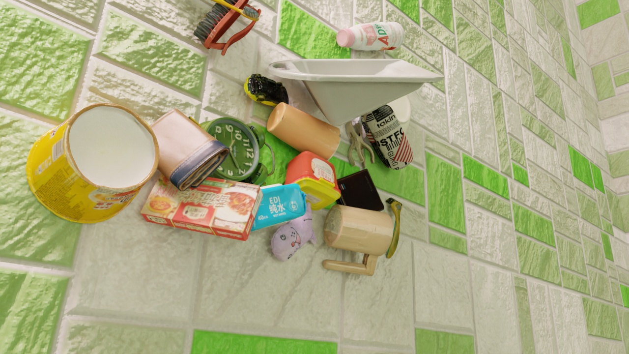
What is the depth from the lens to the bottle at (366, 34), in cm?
106.4
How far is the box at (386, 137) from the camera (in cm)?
98.9
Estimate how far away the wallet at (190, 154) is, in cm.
63.4
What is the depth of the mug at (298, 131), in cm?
82.9
